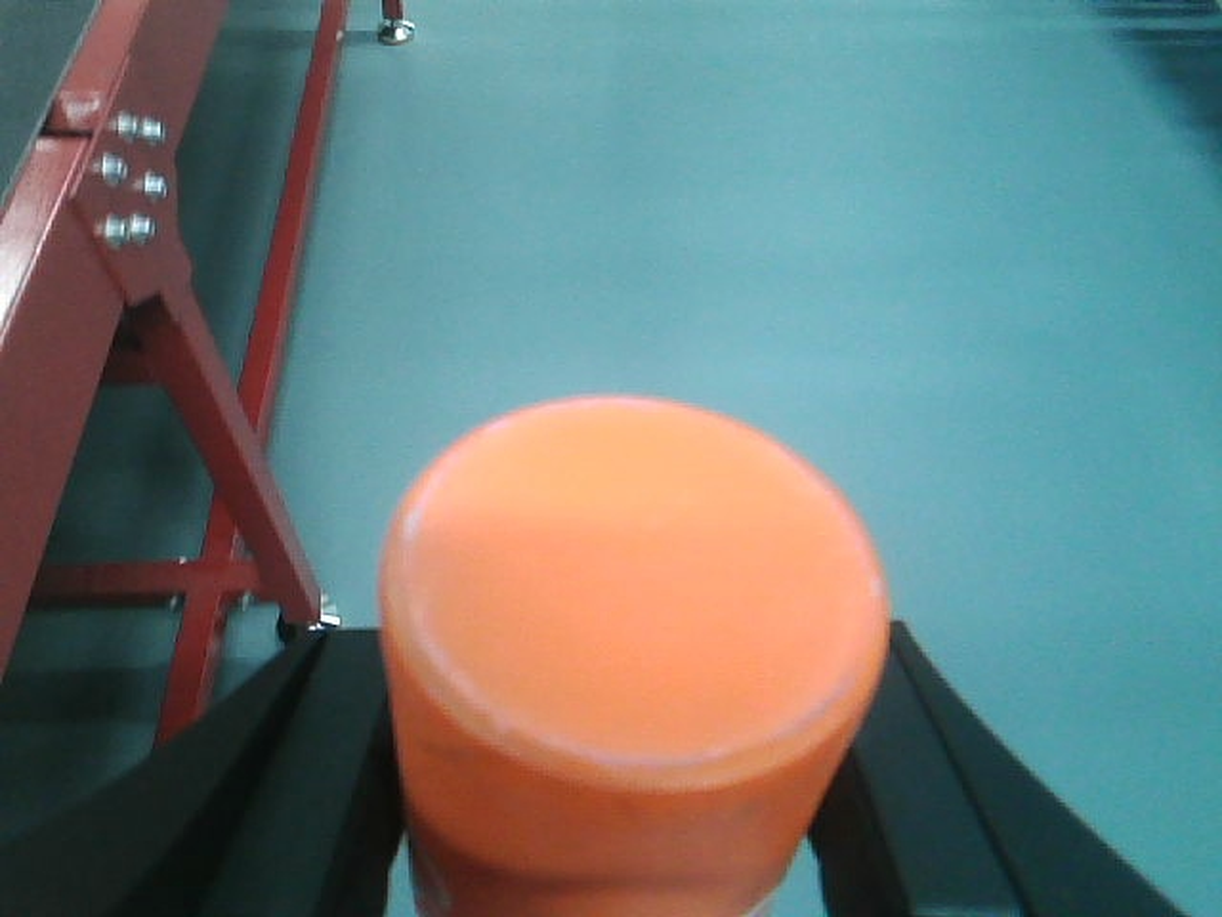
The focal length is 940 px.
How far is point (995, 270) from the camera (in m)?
1.595
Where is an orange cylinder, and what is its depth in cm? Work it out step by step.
Pixel: (631, 575)
Edges: (384, 657), (886, 657)
Span in pixels = 886 − 384 = 502 px
Real span ≈ 5.0 cm
Distance from the camera = focal length × real span / span in pixels = 940 × 5.0 / 502 = 9.4 cm
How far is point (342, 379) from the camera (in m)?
1.455
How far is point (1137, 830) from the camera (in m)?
1.091
